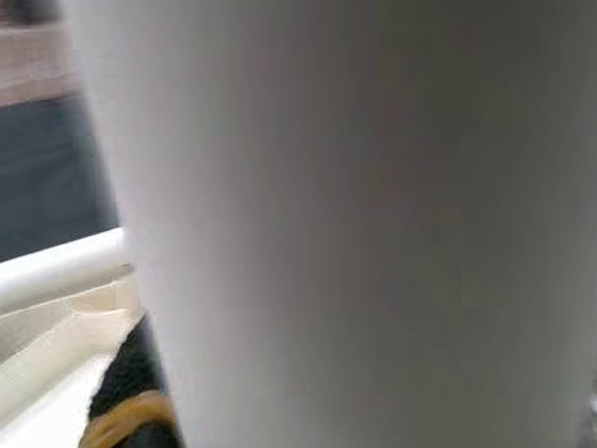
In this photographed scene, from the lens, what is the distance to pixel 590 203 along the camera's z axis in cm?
4.8

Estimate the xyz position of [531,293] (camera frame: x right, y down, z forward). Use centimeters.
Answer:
(2.1, 0.6, 5.1)

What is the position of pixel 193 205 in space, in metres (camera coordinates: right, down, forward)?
(-0.010, -0.002, 0.050)

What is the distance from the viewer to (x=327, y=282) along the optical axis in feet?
0.164

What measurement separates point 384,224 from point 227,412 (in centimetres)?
3.1

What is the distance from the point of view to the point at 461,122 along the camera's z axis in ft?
0.140

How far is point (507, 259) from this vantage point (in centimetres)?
4.9

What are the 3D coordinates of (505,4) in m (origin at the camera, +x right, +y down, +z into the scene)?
(0.015, -0.016, 0.039)

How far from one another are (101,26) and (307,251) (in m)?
0.027

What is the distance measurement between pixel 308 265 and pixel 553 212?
0.071ft

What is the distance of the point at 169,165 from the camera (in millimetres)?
50

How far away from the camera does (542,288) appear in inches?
2.01

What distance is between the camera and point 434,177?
44 mm

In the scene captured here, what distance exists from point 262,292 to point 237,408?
0.057 feet

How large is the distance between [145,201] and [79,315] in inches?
12.38

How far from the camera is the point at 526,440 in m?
0.062

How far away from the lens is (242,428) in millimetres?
63
